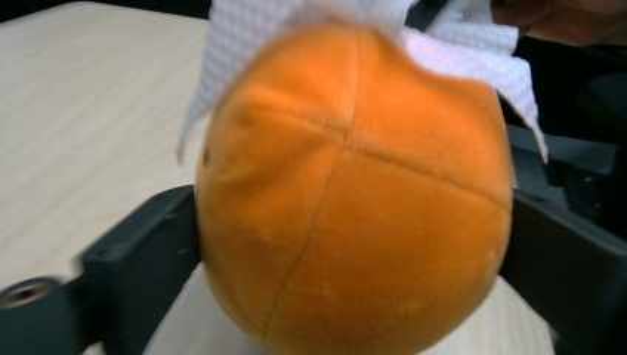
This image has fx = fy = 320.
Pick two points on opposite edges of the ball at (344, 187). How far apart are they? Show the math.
Physical size ≈ 7.5 cm
Edge pixels: (195, 187), (512, 187)
Apparent size = 512 - 195 = 317 px
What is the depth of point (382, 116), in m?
0.062
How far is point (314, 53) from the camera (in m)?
0.067
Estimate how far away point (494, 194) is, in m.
0.069
